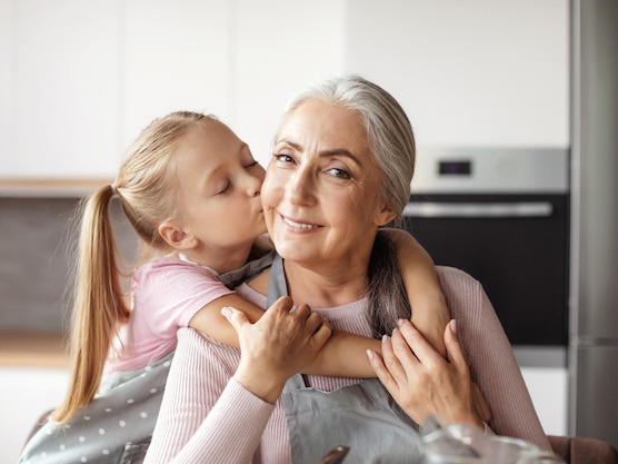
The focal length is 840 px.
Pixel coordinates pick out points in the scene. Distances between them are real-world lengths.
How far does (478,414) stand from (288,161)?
0.51 meters

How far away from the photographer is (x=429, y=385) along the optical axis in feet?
4.22

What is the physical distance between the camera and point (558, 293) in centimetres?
281

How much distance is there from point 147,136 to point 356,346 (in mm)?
580

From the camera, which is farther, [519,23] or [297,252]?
[519,23]

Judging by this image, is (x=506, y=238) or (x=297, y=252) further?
(x=506, y=238)

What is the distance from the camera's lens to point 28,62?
3.26 metres

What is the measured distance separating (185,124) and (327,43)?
1.60 metres

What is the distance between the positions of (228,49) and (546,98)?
1.16 metres

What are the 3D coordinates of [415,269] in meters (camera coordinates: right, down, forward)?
(0.19, 0.07, 1.48)

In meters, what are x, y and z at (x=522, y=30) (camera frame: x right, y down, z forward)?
(0.71, -0.67, 2.79)

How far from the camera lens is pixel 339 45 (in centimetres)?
306

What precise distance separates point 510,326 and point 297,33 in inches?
51.1

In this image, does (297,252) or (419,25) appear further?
(419,25)

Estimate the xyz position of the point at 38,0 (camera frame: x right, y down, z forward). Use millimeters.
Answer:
(-1033, -882, 3228)

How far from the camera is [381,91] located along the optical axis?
4.54 feet

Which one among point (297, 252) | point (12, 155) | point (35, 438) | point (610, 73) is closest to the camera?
point (297, 252)

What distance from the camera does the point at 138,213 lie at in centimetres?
166

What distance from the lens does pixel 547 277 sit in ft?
9.26

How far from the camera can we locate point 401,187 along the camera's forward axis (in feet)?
4.73

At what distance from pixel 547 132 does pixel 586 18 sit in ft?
1.26

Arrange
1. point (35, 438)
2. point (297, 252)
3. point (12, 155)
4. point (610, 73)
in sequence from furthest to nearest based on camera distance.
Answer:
point (12, 155) → point (610, 73) → point (35, 438) → point (297, 252)

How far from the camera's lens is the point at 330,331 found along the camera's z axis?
136 cm
